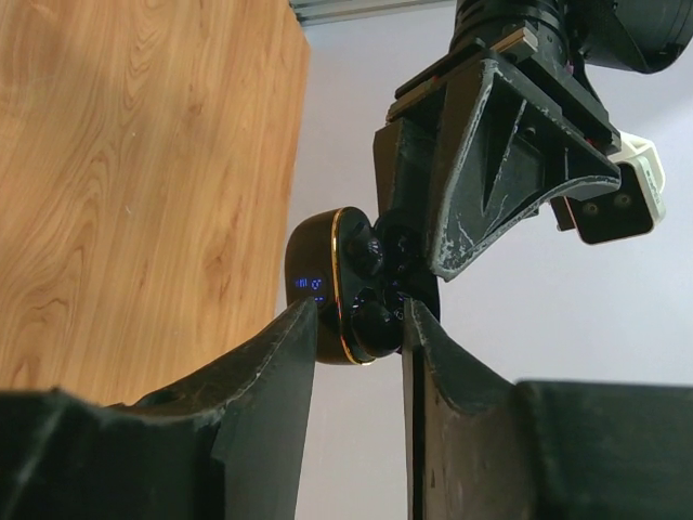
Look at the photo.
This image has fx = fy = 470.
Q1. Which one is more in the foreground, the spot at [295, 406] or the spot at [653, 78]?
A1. Should be the spot at [295, 406].

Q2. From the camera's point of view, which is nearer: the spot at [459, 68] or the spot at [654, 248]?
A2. the spot at [459, 68]

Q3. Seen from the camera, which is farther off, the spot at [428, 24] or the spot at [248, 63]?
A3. The spot at [428, 24] is farther.

